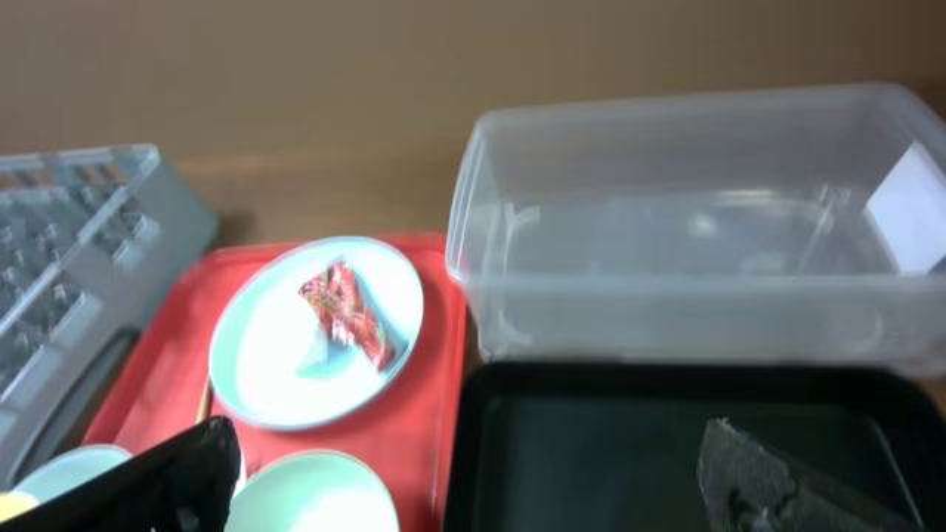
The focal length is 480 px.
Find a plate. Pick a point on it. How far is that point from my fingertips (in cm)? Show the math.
Where the fingertips would meet: at (467, 440), depth ≈ 9.5 cm
Plate: at (287, 389), depth ≈ 38.4 cm
Ahead = object depth − fingertip depth = 38.4 − 9.5 = 28.9 cm
Right of the fingertips ≈ -14.5 cm
Down from the fingertips ≈ 6.5 cm
Straight-line distance = √(ahead² + right² + down²) = √(28.9² + (-14.5)² + 6.5²) = 33.0 cm
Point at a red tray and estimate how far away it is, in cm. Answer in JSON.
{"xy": [395, 433], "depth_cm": 34.8}
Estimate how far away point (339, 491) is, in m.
0.303
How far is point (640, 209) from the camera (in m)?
0.444
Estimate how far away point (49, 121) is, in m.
0.640
